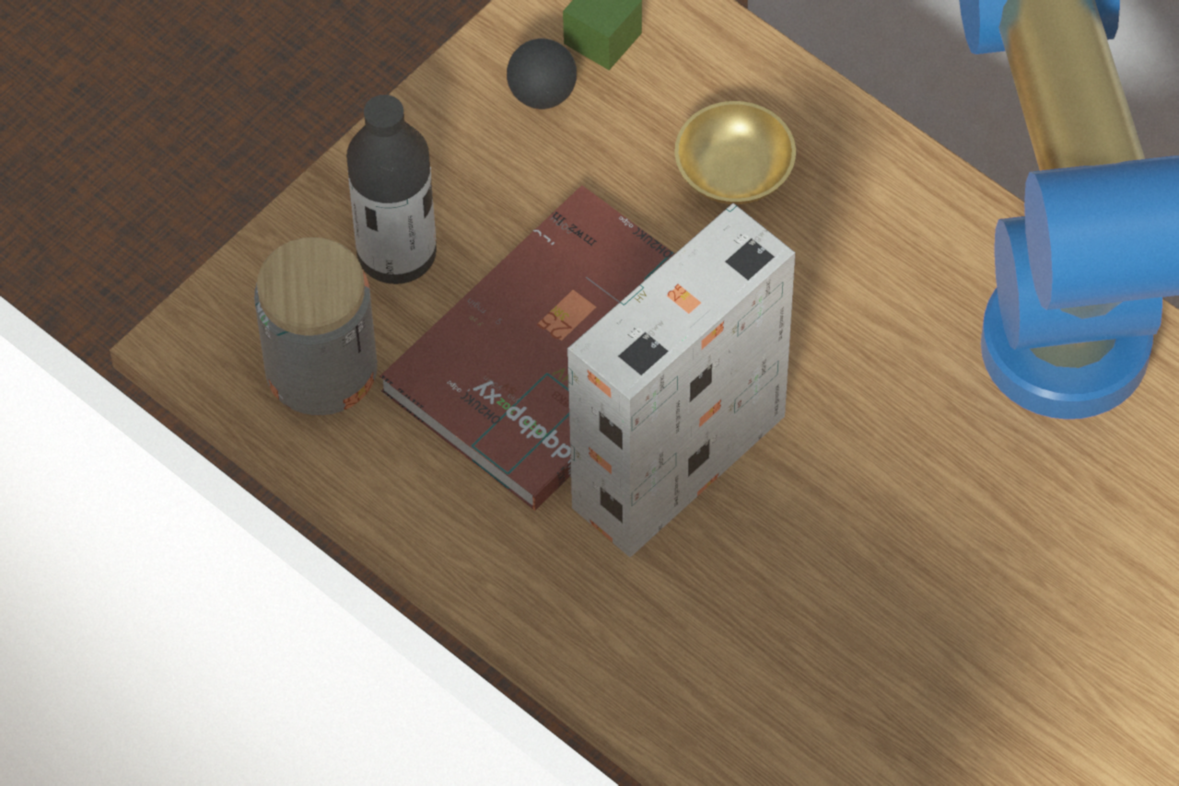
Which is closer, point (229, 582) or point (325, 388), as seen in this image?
point (229, 582)

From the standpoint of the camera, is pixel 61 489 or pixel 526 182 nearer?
pixel 61 489

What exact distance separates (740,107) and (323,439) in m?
0.436

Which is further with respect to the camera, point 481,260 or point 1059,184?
point 481,260

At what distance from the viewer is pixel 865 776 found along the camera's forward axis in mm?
3005

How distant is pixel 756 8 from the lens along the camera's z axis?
3.824 meters

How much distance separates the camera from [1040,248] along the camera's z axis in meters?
2.929

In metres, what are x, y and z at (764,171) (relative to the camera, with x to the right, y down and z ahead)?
(0.139, -0.176, 3.271)

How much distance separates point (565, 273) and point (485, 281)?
6.2 cm

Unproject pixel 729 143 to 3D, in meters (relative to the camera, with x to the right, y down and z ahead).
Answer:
(0.112, -0.200, 3.286)

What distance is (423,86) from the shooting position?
3.322 m

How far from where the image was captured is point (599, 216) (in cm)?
322.8

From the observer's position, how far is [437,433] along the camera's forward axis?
10.351 feet

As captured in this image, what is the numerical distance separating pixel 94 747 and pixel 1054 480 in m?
0.752

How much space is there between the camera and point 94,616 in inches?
110.76

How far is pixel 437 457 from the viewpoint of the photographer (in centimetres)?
314.5

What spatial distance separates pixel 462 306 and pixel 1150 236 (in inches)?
22.76
